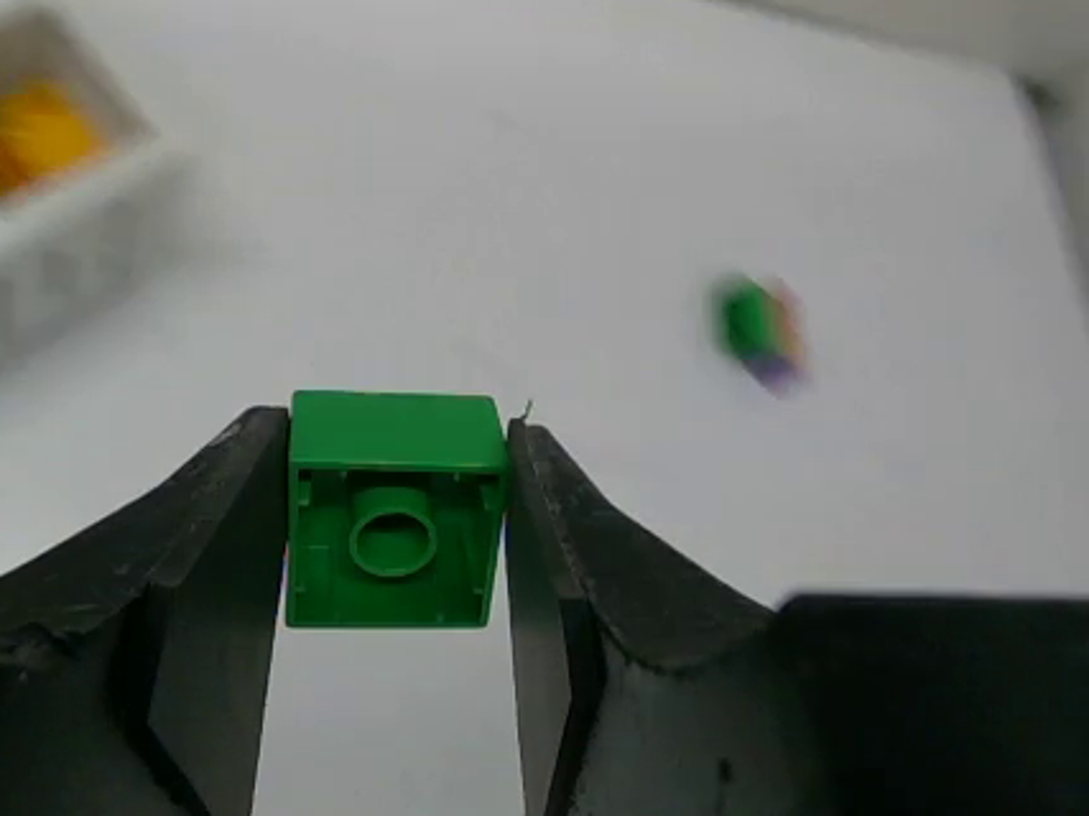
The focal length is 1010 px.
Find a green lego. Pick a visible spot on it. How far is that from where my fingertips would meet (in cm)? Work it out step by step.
Where the fingertips would meet: pixel (395, 440), depth ≈ 14.9 cm
Green lego: pixel (399, 478), depth ≈ 14.5 cm
Forward = object depth - fingertip depth = 14.5 - 14.9 = -0.4 cm
Right of the fingertips ≈ 0.1 cm
Down from the fingertips ≈ 0.5 cm
Total distance = sqrt(forward^2 + right^2 + down^2) = sqrt((-0.4)^2 + 0.1^2 + 0.5^2) = 0.6 cm
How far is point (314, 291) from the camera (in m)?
0.563
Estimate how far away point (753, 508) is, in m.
0.623
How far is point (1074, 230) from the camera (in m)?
0.877
